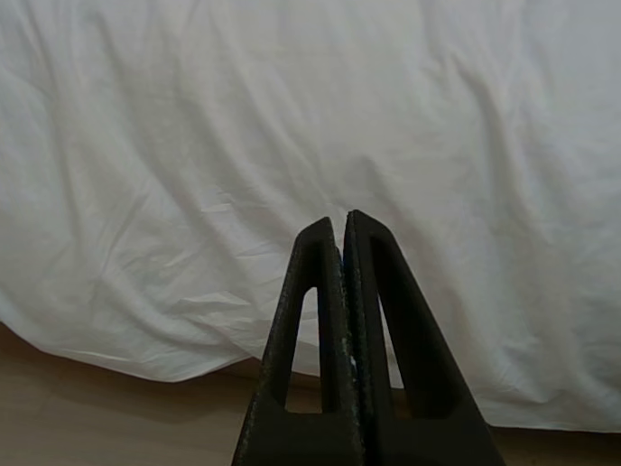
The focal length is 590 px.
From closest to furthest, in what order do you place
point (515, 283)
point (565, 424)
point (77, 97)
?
point (515, 283) < point (77, 97) < point (565, 424)

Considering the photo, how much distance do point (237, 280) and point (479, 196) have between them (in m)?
0.23

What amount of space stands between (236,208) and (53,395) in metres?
0.53

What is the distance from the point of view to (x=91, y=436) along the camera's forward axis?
2.679ft

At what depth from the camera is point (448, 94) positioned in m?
0.49

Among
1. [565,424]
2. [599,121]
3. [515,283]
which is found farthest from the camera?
[565,424]

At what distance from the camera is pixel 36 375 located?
892 millimetres

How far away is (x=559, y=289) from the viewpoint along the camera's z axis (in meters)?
0.50

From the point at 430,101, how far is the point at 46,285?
0.41m

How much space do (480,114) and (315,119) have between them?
0.14m

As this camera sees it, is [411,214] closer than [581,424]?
Yes

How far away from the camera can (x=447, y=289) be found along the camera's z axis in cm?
51.8

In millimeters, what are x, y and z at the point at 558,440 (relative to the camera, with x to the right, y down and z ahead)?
(349, 293, 823)

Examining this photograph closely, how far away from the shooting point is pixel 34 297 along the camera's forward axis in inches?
23.60

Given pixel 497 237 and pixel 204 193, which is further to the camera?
pixel 204 193

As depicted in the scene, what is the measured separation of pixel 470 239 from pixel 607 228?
0.10 metres

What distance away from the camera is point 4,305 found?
625 millimetres

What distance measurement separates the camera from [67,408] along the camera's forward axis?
849 mm

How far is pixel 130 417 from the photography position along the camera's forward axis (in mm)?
840

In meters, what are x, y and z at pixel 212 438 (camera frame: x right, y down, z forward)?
(-0.138, 0.292, 0.817)

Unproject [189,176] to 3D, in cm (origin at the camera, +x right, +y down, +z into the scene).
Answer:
(-11.3, -5.2, 55.0)

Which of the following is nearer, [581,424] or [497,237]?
[497,237]

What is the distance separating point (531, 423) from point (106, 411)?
589 millimetres
